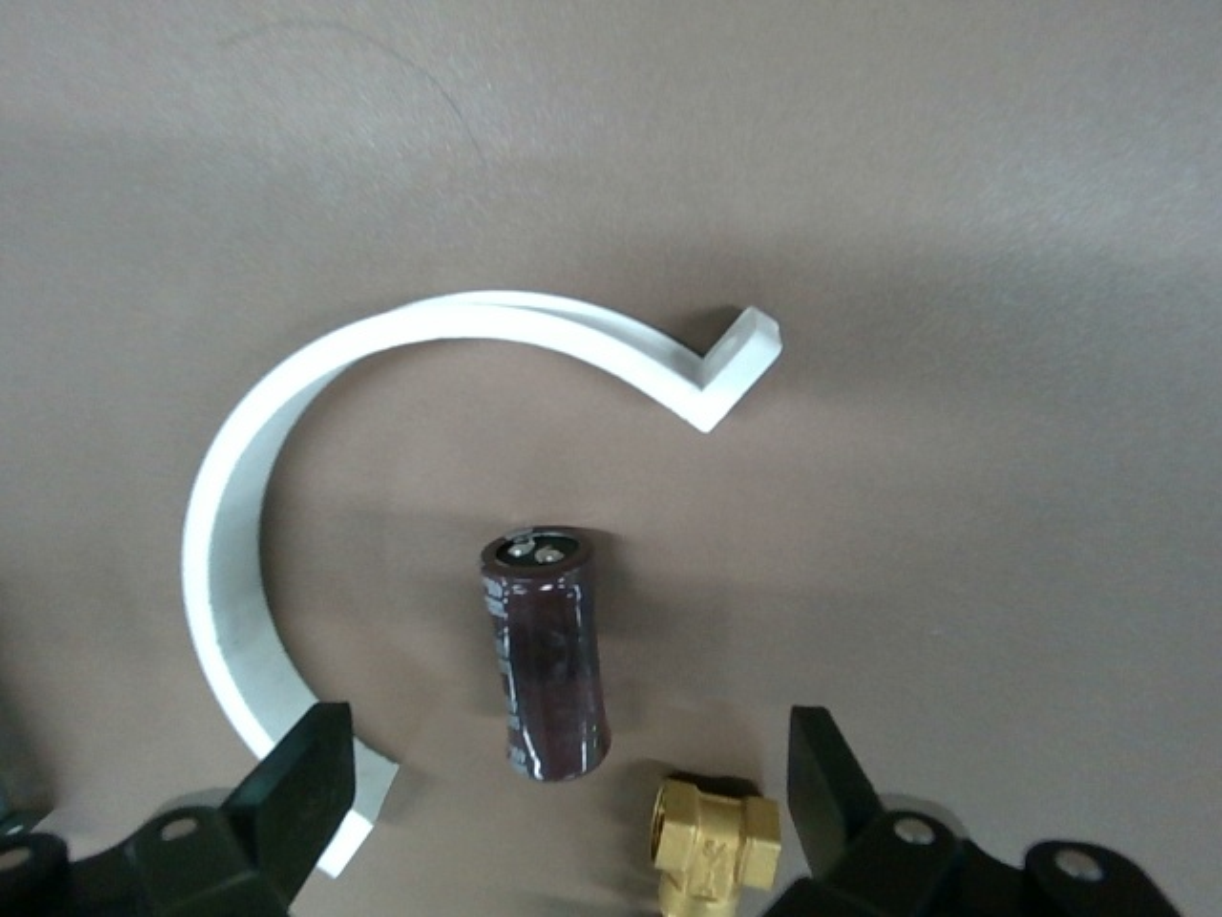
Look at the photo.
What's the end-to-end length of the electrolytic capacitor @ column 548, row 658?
6.6 centimeters.
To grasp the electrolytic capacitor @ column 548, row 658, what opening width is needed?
2.4 centimeters.
